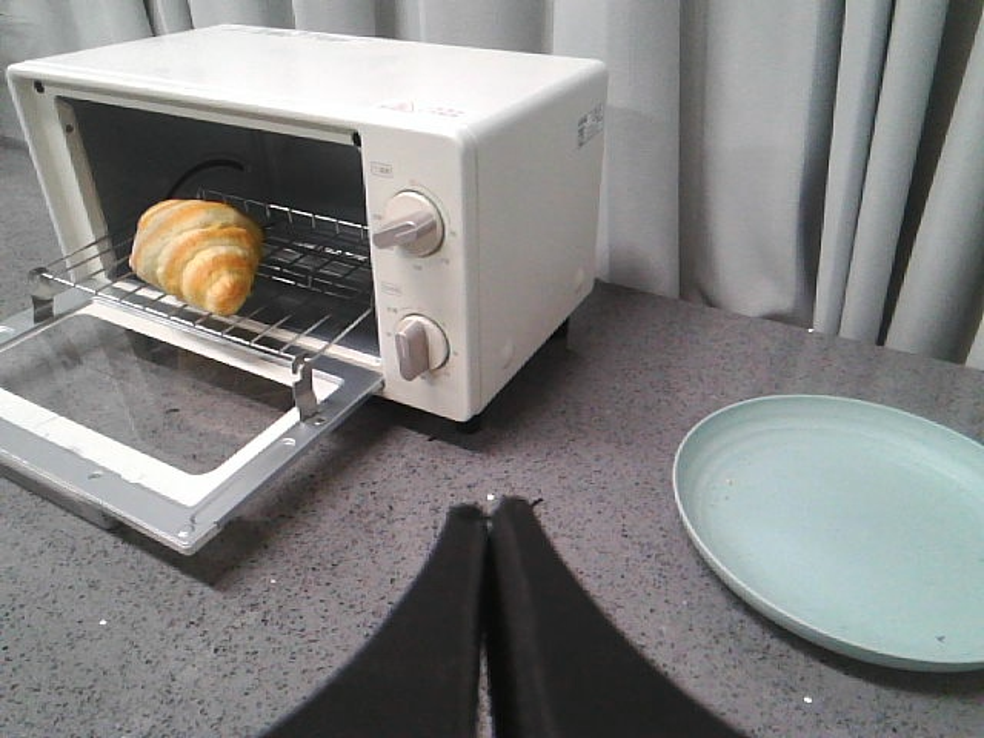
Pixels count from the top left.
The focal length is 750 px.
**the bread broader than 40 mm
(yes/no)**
Yes.

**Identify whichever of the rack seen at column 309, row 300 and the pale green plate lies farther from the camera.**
rack

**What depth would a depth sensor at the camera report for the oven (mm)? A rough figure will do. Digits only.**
404

